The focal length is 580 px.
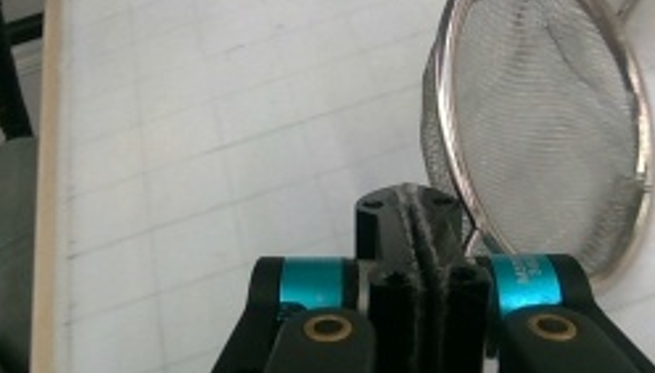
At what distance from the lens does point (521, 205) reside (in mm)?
102

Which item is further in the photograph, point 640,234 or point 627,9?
point 627,9

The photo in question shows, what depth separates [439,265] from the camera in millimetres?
76

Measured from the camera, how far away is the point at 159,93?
0.610 feet

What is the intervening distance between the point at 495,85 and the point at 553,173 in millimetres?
19

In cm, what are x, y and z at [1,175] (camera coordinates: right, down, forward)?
(-15.7, -0.5, 28.0)

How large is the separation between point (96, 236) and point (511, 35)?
0.117 m

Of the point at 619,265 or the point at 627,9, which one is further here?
the point at 627,9

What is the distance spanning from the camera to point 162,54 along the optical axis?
197 mm

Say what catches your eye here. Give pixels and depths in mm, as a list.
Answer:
- strainer [542,123]: 107 mm

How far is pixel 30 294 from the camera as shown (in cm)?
25.3

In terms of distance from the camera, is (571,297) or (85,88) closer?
(571,297)

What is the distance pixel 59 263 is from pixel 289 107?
0.077 metres

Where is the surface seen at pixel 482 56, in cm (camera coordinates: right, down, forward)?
(2.8, -2.4, 10.6)

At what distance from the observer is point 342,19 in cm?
18.9

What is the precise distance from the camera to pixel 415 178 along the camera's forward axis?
0.149m

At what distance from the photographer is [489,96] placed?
0.105 metres
